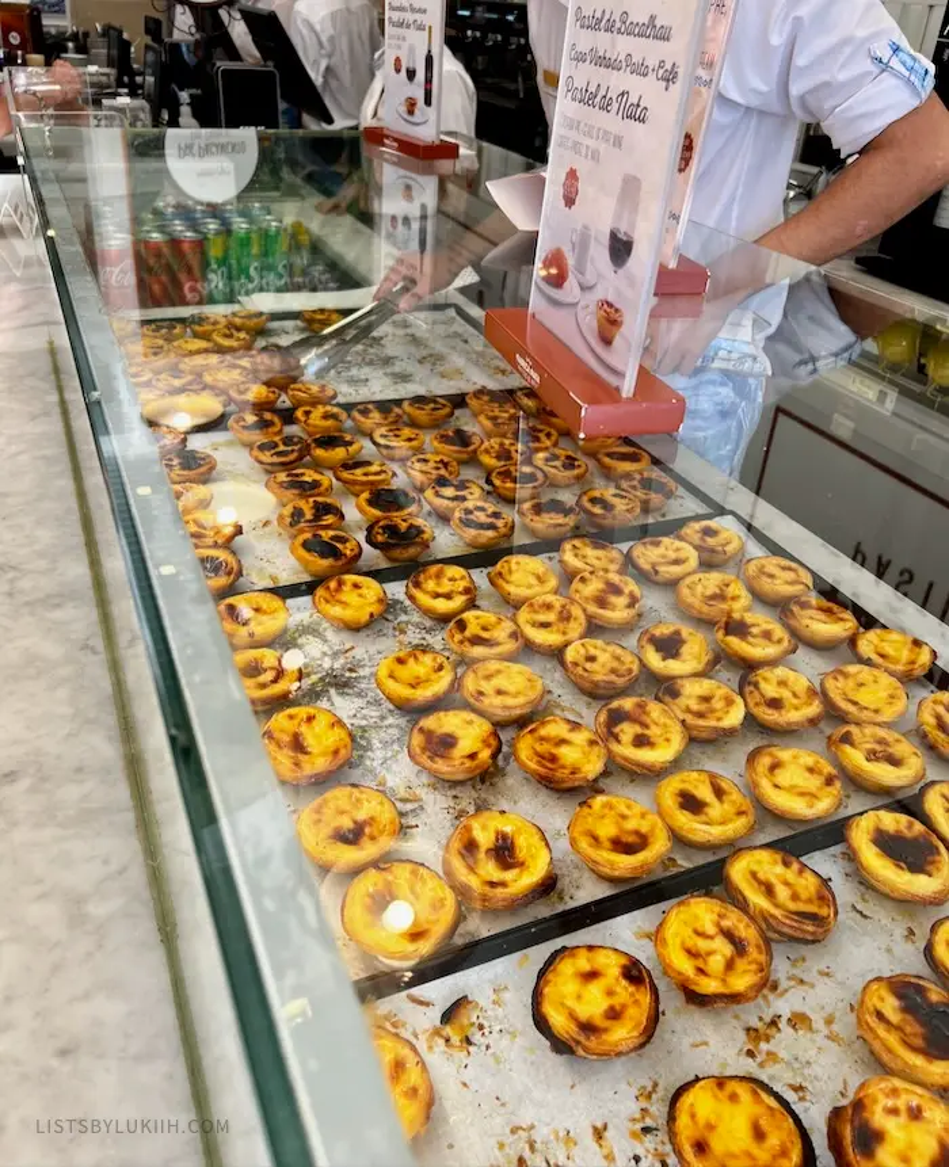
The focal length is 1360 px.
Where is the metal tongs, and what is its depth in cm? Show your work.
Location: (345, 334)
Opposite edges: (300, 363), (415, 283)
Span in pixels = sqrt((415 - 300)^2 + (363 - 283)^2) = 140 px
Real span: about 21.0 cm
Depth = focal length * real span / span in pixels = 1360 * 21.0 / 140 = 204.0 cm
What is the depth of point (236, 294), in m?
2.102
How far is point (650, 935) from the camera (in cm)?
132.1
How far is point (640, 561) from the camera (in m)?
1.663
